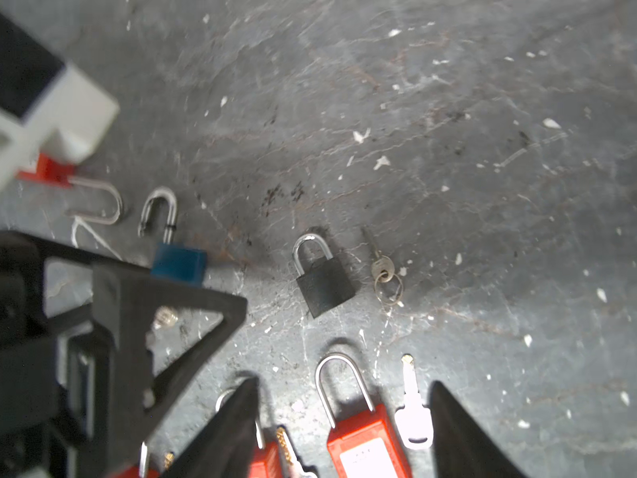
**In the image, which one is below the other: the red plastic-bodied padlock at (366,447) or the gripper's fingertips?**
The red plastic-bodied padlock at (366,447).

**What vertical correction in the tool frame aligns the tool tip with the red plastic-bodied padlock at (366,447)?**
Down 8.6 cm.

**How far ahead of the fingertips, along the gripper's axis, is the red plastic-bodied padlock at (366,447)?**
2.8 cm.

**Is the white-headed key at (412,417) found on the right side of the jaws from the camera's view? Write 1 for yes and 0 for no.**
1

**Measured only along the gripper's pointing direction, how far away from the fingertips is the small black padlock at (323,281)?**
8.6 cm.

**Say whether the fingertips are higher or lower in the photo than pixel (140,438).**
Higher.

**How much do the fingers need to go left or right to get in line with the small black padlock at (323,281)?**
Left 1.2 cm.

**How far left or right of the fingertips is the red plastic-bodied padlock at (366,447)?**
Right 1.5 cm.

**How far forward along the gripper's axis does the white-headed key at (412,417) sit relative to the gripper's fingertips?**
4.4 cm.

